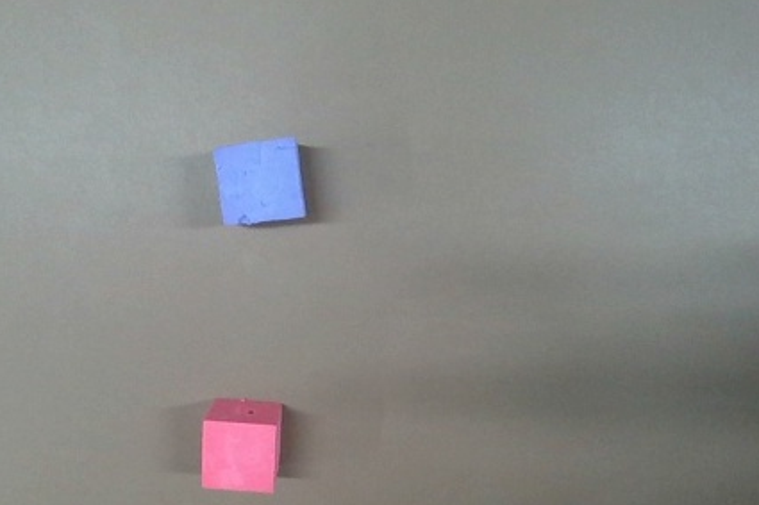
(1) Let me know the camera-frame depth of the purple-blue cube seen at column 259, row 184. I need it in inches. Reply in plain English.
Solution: Along the camera's viewing axis, the purple-blue cube seen at column 259, row 184 is 20.3 in out.
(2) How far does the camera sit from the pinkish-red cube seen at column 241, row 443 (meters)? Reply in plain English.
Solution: The pinkish-red cube seen at column 241, row 443 sits 0.559 m from the camera.
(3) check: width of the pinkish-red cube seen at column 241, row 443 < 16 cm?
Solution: yep
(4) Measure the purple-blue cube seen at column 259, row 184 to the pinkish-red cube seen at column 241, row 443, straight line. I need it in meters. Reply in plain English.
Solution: The real-world distance between the purple-blue cube seen at column 259, row 184 and the pinkish-red cube seen at column 241, row 443 is approximately 0.204 m.
